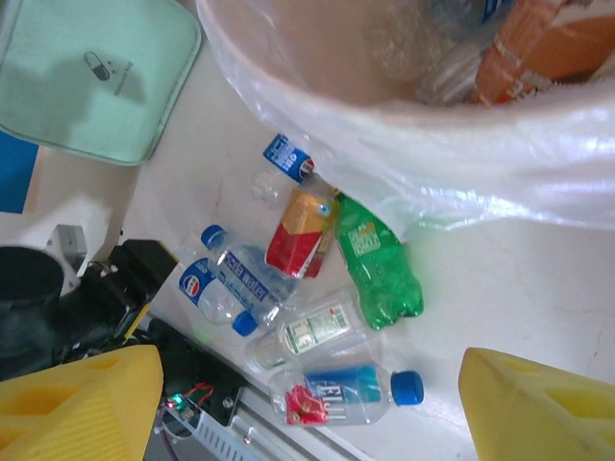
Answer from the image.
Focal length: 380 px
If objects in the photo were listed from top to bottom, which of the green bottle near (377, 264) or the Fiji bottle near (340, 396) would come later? the Fiji bottle
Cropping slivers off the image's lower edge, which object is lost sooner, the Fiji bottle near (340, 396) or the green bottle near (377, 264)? the Fiji bottle
